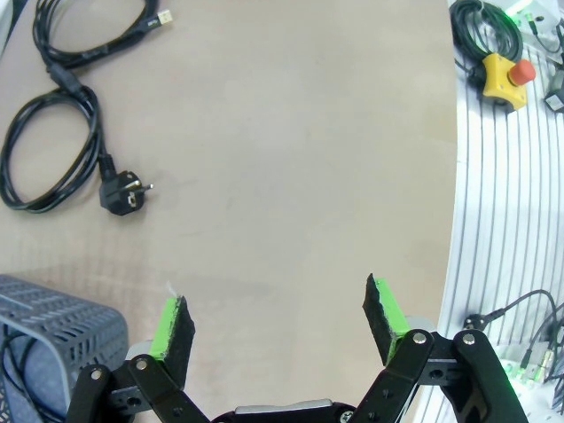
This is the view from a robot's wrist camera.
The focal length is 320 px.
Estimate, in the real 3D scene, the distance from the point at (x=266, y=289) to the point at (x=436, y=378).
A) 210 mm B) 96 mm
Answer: A
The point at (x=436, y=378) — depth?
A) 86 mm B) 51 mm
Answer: A
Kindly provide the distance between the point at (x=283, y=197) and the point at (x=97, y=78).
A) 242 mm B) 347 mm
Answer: A
